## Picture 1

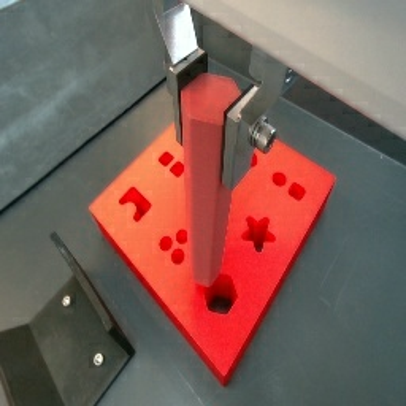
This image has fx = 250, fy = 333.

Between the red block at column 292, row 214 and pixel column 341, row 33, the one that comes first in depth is pixel column 341, row 33.
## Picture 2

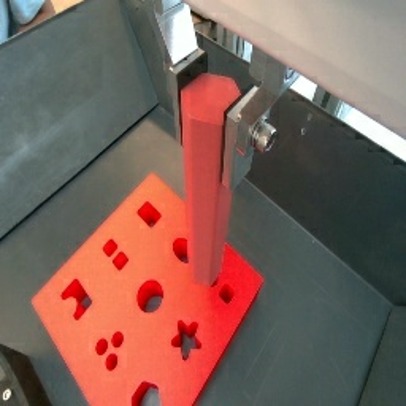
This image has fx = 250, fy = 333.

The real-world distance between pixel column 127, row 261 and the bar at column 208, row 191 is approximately 256 millimetres.
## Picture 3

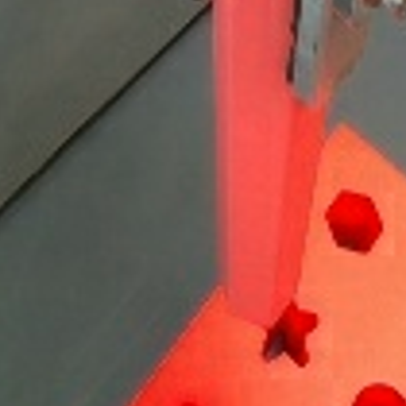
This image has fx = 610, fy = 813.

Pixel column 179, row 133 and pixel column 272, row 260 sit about 272 millimetres from each other.
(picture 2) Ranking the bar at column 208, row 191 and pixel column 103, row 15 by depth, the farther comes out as pixel column 103, row 15.
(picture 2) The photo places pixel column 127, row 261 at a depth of 368 millimetres.
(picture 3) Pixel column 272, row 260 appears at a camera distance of 201 millimetres.
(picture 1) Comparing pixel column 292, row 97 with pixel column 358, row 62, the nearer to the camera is pixel column 358, row 62.
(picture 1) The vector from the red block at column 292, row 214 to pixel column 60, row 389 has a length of 294 millimetres.
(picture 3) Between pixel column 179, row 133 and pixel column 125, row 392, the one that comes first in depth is pixel column 125, row 392.
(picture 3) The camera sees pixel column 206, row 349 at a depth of 345 millimetres.
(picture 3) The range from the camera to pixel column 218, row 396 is 334 millimetres.
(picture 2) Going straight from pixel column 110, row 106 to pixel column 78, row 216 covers 188 millimetres.
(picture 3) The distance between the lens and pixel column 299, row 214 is 193 millimetres.
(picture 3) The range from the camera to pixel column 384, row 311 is 352 millimetres.
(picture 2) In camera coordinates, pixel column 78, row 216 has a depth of 449 millimetres.
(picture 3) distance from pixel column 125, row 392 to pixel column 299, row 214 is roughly 226 millimetres
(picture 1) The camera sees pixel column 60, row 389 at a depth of 262 millimetres.
